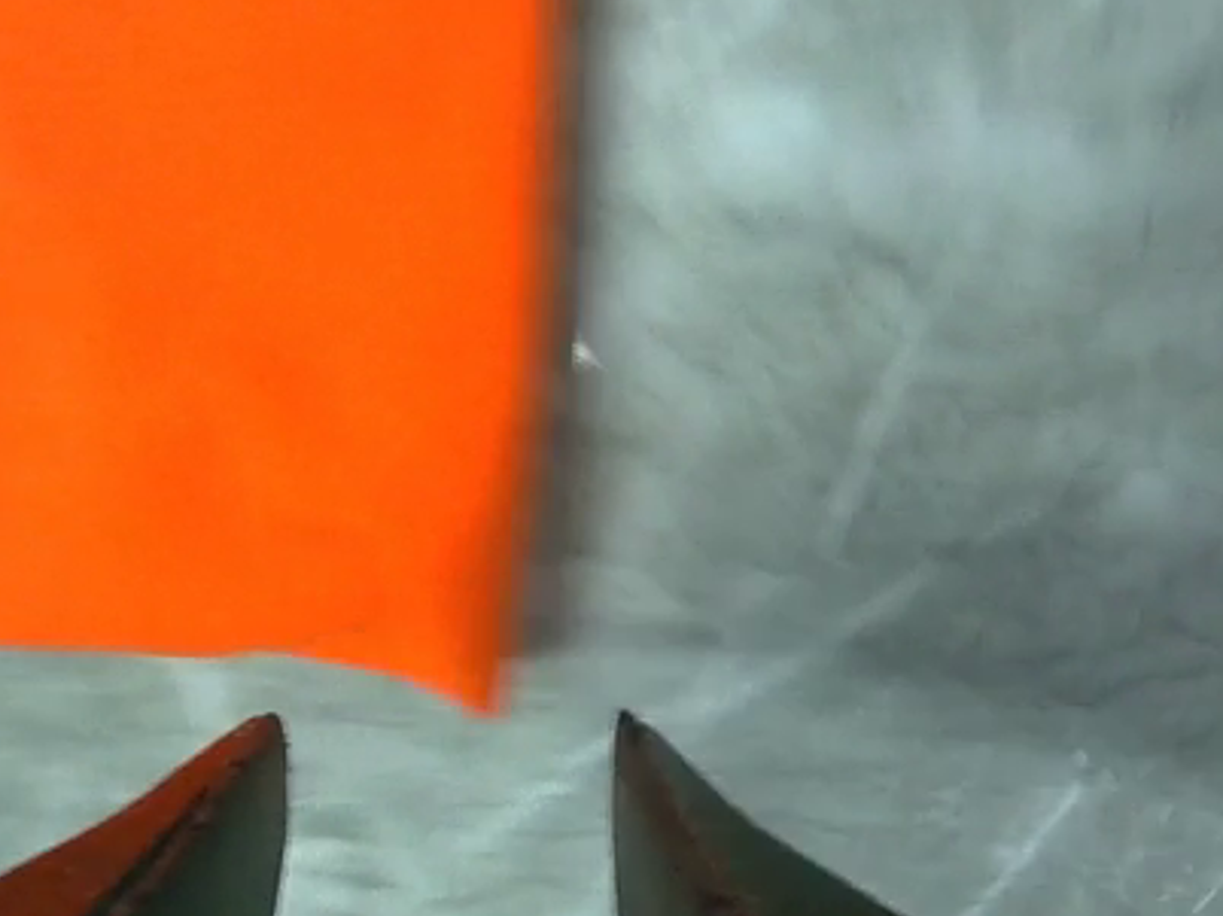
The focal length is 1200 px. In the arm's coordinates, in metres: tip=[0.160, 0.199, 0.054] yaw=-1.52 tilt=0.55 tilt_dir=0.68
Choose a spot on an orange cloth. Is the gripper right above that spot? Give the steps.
Orange cloth: pixel (7, 260)
Going straight down, the gripper lands at: (557, 603)
Offset right in the image ~ -0.082 m
Offset up in the image ~ 0.051 m
Image right, in the arm's axes = (cos(yaw), sin(yaw)) = (cos(-1.52), sin(-1.52)) = (0.051, -0.999)
Image up, in the arm's axes = (-sin(yaw), cos(yaw)) = (0.999, 0.051)
Move = offset right * image right + offset up * image up = -0.082 * (0.051, -0.999) + 0.051 * (0.999, 0.051) = (0.047, 0.085) m
New position = tip + move = (0.160, 0.199) + (0.047, 0.085) = (0.207, 0.284) m
Length of the move = sqrt(0.047**2 + 0.085**2) = 0.097 m
Lined up (within 0.02 m)? 0.097 >= 0.02, so no
